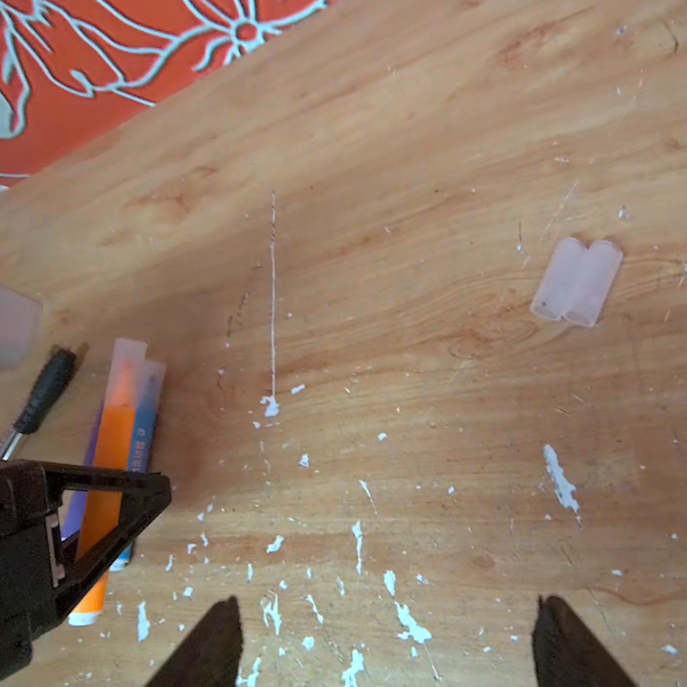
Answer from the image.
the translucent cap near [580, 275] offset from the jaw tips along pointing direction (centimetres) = 15.3
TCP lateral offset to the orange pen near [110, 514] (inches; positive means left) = 5.6
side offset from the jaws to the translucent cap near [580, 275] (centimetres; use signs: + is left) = -9.4
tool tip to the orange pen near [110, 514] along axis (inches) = 4.9
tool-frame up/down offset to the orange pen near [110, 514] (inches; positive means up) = -3.6
